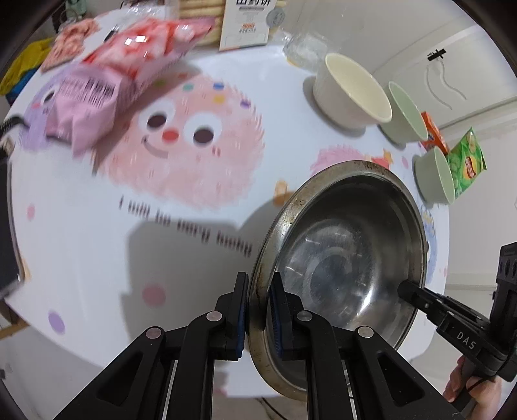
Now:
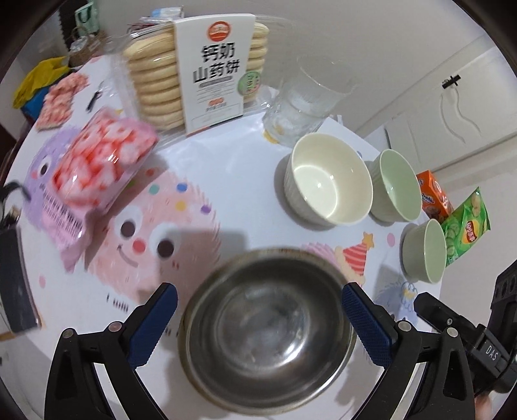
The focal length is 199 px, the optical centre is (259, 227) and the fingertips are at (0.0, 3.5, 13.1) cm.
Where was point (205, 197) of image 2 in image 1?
[244, 95]
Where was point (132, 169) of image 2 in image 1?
[181, 50]
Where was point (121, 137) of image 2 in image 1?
[174, 22]
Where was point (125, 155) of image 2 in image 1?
[180, 33]
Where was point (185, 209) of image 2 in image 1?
[224, 102]
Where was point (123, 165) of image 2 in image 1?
[176, 41]
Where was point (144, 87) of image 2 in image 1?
[188, 3]
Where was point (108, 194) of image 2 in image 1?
[151, 67]
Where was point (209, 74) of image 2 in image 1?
[248, 1]
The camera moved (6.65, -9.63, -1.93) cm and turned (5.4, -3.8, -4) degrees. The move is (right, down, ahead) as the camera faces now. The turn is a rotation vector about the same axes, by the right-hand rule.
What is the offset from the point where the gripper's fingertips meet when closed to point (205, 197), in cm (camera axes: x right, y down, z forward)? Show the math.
In image 1: (244, 95)
Lens distortion: too large to triangulate
Depth ~ 22.0 cm
Right of the camera = (x - centre x) * depth / focal length = (205 - 259) * 22.0 / 199 = -6.0 cm
Down from the camera = (y - centre y) * depth / focal length = (197 - 227) * 22.0 / 199 = -3.3 cm
From the fingertips = (right, down, depth) - fingertips = (-6.0, -3.3, 22.0) - (0.0, 3.5, 13.1) = (-6.0, -6.8, 8.9) cm
Is that point where the fingertips would close? no
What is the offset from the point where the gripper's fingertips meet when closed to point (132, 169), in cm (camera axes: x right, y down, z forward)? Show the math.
In image 1: (181, 50)
Lens distortion: too large to triangulate
Depth ~ 14.9 cm
Right of the camera ~ -11.6 cm
Down from the camera ~ -5.3 cm
From the fingertips = (right, down, depth) - fingertips = (-11.6, -5.3, 14.9) - (0.0, 3.5, 13.1) = (-11.6, -8.8, 1.8) cm
Is that point where the fingertips would close? no
